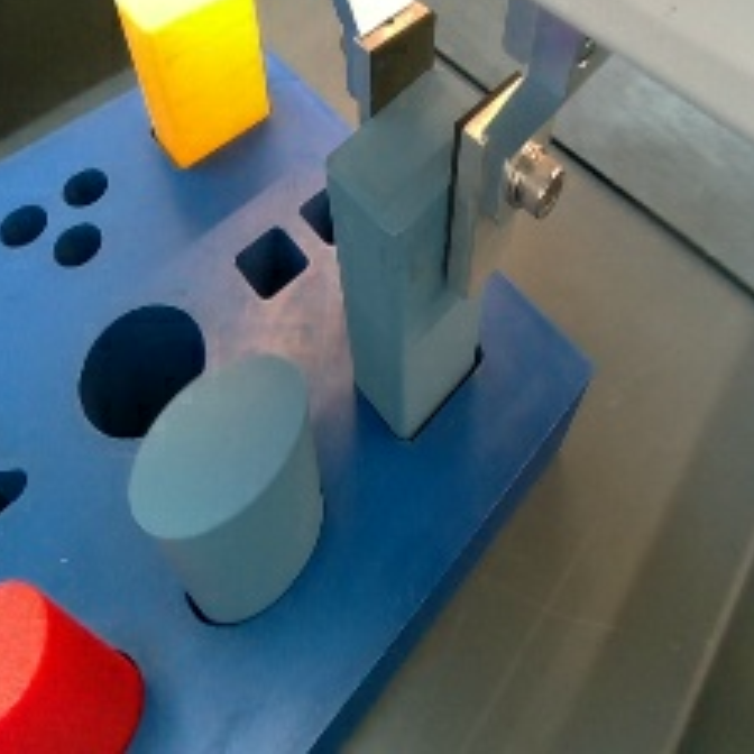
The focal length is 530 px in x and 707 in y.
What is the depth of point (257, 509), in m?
0.113
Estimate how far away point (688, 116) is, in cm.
28.9
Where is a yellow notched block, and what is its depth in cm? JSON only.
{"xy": [186, 52], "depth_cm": 20.8}
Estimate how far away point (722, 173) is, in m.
0.280
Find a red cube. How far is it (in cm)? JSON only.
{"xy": [38, 688], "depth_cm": 9.6}
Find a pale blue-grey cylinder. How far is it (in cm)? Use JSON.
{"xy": [227, 489], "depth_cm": 11.1}
